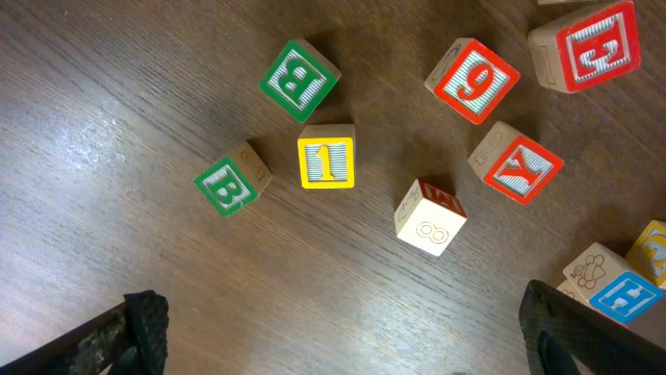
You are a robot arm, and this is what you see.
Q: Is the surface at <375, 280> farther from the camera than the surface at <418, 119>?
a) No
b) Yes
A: b)
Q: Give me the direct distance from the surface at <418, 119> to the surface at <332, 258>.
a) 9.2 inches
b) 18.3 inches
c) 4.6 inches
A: c)
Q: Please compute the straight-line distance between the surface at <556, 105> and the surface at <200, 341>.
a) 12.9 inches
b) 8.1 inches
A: a)
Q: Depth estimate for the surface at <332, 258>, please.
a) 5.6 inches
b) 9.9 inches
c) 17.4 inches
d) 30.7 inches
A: b)
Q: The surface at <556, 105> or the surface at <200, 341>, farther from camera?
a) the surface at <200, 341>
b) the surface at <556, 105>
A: a)
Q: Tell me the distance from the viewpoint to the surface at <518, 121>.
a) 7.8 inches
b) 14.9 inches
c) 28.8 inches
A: a)
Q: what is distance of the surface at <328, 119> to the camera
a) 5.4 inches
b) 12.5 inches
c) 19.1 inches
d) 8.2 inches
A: d)
